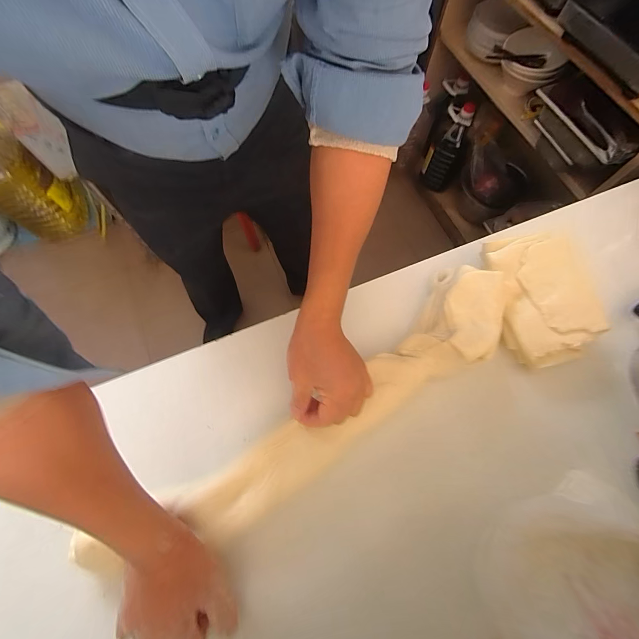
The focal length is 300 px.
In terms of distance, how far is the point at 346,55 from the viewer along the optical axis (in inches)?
9.94

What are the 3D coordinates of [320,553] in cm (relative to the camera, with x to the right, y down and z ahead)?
(0.2, 27.5, 35.5)

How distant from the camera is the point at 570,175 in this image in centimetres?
76.0

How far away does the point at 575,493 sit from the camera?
0.35m

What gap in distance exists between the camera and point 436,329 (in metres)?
0.41

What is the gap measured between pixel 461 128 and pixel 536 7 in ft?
1.29

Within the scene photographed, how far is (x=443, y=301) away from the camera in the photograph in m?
0.41

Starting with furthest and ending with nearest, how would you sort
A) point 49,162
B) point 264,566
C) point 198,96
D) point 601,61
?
point 49,162
point 601,61
point 264,566
point 198,96

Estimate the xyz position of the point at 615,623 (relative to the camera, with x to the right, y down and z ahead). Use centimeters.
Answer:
(30.4, 31.3, 31.1)

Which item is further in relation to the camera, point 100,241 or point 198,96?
point 100,241

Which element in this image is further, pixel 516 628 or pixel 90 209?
pixel 90 209

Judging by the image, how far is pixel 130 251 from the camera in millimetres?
1270

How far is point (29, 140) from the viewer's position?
720mm

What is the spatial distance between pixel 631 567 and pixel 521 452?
137 millimetres

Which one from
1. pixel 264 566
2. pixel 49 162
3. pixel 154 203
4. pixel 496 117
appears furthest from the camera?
pixel 496 117

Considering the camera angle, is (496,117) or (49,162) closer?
(49,162)

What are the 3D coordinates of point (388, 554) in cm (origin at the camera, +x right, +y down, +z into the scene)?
(8.3, 28.1, 36.1)

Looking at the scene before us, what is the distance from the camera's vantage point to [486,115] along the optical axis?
3.744ft

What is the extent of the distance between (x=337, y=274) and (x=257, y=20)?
20.9cm

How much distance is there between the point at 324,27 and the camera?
23.8 centimetres

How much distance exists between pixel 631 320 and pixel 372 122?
1.728 ft

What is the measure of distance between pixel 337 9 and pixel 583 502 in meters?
0.54

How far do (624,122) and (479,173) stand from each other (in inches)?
19.72
